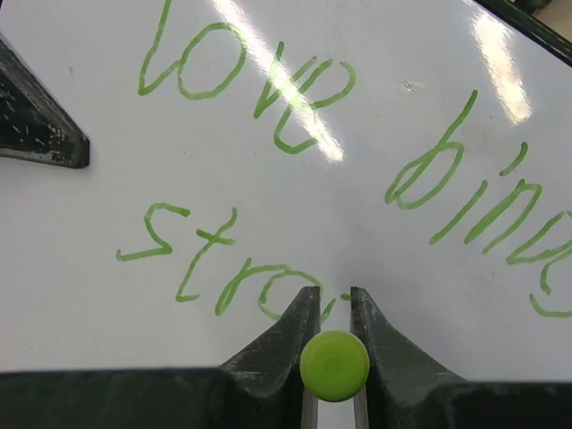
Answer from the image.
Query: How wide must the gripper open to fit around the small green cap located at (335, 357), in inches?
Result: 0.5 inches
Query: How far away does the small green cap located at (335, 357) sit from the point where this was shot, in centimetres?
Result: 8.7 centimetres
